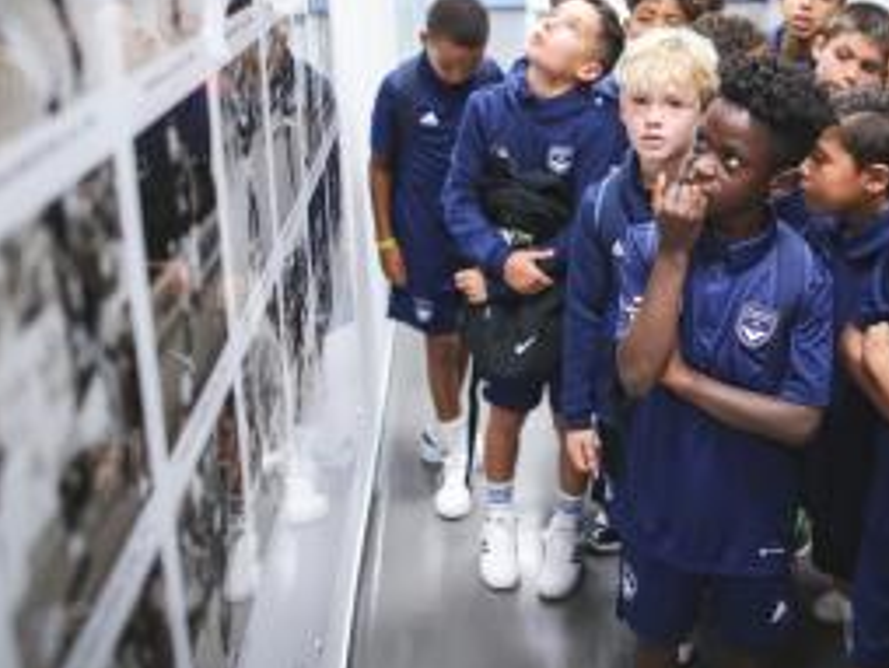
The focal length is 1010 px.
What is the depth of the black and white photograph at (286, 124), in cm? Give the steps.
Endpoints: (280, 24), (287, 216)
Physical size ≈ 35.2 cm
Size in the image = √((287 - 280)² + (216 - 24)²) = 192 px
Distance = focal length × physical size / size in the image = 1010 × 35.2 / 192 = 185.2 cm
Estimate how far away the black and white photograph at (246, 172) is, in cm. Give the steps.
Endpoints: (235, 55), (251, 290)
Physical size ≈ 34.6 cm
Size in the image = √((251 - 235)² + (290 - 55)²) = 236 px
Distance = focal length × physical size / size in the image = 1010 × 34.6 / 236 = 148.1 cm
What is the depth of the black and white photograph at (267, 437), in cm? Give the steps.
Endpoints: (260, 321), (270, 537)
Physical size ≈ 33.5 cm
Size in the image = √((270 - 260)² + (537 - 321)²) = 216 px
Distance = focal length × physical size / size in the image = 1010 × 33.5 / 216 = 156.6 cm
